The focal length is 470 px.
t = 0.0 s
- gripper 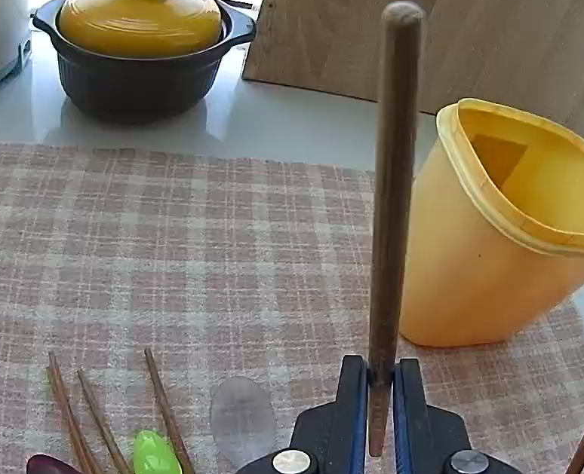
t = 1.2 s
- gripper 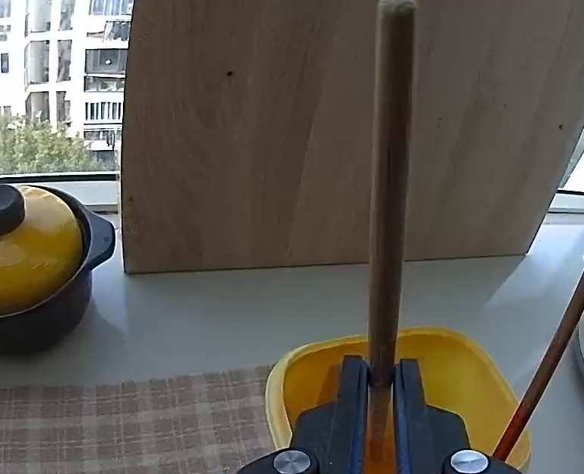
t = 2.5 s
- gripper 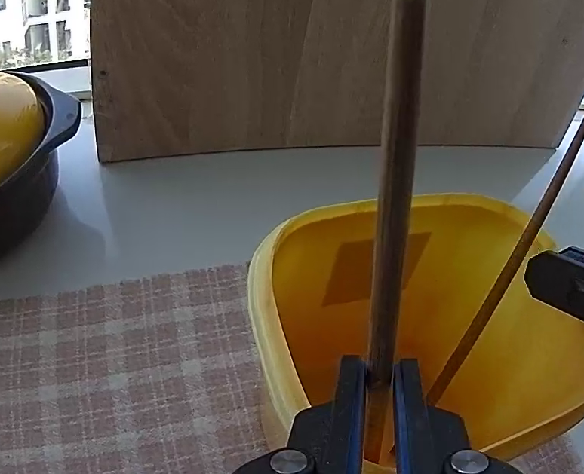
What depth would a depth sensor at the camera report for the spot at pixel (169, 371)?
0.276 meters

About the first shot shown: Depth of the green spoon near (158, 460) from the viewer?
0.215 meters

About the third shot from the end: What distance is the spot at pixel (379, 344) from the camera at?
0.105 meters

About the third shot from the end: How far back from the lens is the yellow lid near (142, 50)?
0.323 meters

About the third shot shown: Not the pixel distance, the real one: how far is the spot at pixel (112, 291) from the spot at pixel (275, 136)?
0.206 meters

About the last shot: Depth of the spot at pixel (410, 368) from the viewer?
0.107 meters

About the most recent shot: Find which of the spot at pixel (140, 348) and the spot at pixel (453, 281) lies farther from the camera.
The spot at pixel (140, 348)

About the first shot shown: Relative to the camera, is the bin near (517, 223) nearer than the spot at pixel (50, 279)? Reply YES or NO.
YES

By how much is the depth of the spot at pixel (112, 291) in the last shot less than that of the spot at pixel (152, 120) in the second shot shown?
0.080 meters

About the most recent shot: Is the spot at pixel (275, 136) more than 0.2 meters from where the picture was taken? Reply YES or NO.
YES

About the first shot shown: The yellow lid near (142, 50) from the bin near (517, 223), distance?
0.288 meters

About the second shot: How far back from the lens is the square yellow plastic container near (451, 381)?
0.291 meters

